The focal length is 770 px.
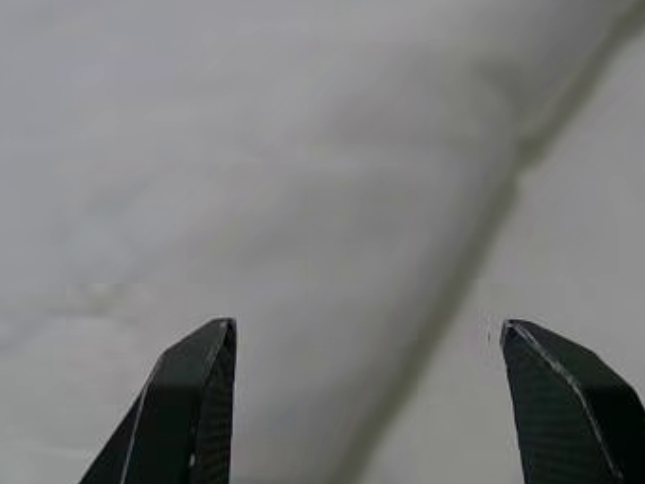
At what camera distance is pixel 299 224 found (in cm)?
21.4

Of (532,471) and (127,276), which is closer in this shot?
(532,471)

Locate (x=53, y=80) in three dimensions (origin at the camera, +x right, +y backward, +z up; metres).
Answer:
(-0.095, -0.270, 0.057)

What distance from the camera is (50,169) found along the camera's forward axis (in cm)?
24.3

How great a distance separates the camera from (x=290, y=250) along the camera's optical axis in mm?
212

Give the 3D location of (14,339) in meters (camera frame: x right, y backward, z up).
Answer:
(-0.089, -0.219, -0.028)

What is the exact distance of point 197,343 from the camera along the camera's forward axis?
10.3 cm

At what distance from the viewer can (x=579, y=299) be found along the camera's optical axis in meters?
0.25

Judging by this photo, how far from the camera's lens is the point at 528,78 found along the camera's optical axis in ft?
0.86

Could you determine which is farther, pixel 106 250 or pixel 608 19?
pixel 608 19

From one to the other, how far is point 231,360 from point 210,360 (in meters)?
0.02

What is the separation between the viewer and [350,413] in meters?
0.21

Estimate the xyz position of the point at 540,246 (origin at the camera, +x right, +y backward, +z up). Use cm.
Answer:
(7.2, -25.5, -0.2)

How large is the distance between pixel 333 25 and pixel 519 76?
0.07 m

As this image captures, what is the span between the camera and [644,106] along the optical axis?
285 mm

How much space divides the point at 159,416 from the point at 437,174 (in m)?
0.16

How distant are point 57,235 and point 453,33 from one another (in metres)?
0.14

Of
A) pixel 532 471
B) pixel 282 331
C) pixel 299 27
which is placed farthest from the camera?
pixel 299 27

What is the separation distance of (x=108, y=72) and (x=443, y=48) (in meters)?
0.11

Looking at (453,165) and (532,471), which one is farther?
(453,165)

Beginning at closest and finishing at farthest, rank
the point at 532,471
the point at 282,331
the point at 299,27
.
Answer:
the point at 532,471
the point at 282,331
the point at 299,27

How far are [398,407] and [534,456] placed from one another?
0.12 m

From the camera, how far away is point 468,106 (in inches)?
9.63
